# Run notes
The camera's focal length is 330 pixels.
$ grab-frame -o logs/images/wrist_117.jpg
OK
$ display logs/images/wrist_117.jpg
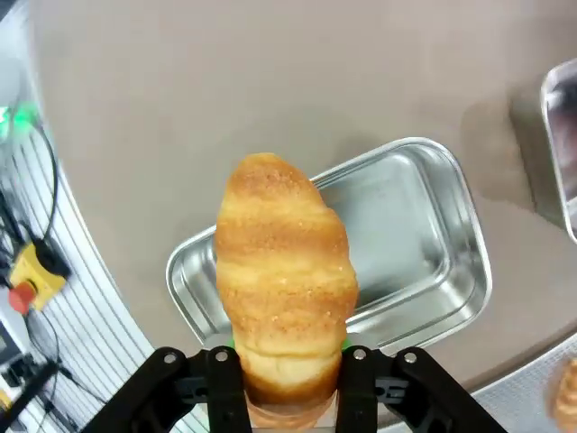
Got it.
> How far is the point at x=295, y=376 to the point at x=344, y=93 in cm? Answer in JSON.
{"estimate_cm": 18.0}
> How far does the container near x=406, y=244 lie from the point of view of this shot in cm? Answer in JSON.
{"estimate_cm": 22.7}
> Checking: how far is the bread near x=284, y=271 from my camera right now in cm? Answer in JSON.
{"estimate_cm": 9.4}
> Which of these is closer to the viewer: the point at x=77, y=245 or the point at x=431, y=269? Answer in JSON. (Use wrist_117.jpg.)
{"estimate": "point at x=431, y=269"}
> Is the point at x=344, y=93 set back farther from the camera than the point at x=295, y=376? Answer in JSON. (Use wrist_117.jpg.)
{"estimate": true}
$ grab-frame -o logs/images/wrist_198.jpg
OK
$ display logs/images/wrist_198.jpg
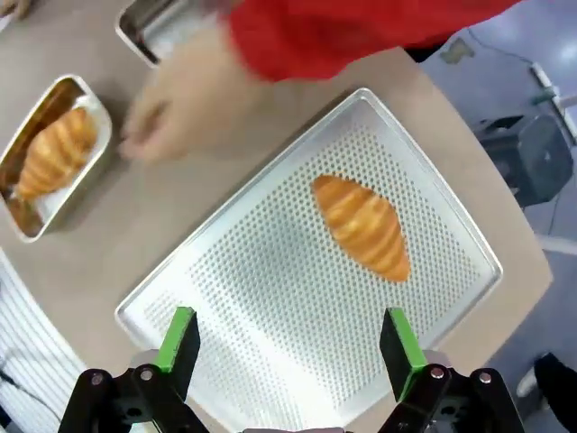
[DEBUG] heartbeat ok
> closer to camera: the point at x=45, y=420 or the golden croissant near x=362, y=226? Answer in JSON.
{"estimate": "golden croissant near x=362, y=226"}
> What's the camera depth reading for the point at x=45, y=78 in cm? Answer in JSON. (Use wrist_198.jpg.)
{"estimate_cm": 34.6}
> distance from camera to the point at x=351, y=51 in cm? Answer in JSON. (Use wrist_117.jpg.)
{"estimate_cm": 19.9}
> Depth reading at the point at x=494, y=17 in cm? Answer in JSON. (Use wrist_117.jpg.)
{"estimate_cm": 17.8}
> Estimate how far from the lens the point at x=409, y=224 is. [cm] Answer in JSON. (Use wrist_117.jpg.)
{"estimate_cm": 22.3}
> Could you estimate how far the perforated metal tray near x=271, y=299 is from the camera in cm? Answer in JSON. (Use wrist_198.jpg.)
{"estimate_cm": 36.7}
